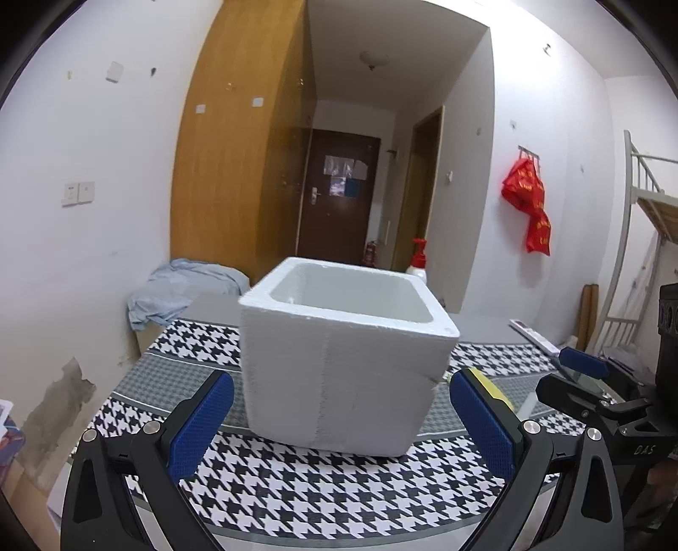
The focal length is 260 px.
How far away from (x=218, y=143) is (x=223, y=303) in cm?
116.1

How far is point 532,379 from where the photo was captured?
0.398 metres

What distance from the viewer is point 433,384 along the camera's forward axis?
0.674 feet

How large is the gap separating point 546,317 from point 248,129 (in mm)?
2460

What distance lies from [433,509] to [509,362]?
392mm

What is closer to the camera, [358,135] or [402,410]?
[402,410]

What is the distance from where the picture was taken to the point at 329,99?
10.421 ft

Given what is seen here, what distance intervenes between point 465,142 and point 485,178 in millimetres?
442

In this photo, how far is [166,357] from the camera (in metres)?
0.339

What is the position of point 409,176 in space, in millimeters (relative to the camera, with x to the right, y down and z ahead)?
(766, -1318, 2637)

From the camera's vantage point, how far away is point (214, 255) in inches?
55.63

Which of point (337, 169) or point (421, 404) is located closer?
point (421, 404)

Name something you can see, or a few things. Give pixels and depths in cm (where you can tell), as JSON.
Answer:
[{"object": "blue cloth", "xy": [177, 293], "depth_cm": 108.1}, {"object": "houndstooth tablecloth", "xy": [331, 487], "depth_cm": 20.3}, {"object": "sponge", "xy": [498, 392]}, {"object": "white foam box", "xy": [339, 359], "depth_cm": 19.9}]

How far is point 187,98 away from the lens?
103.6 cm

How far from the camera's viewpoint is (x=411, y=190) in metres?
2.689

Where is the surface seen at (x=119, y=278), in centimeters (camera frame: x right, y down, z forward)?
(-104.8, -7.9, 90.3)

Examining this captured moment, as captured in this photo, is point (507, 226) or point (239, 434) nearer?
point (239, 434)

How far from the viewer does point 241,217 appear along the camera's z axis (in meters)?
1.351
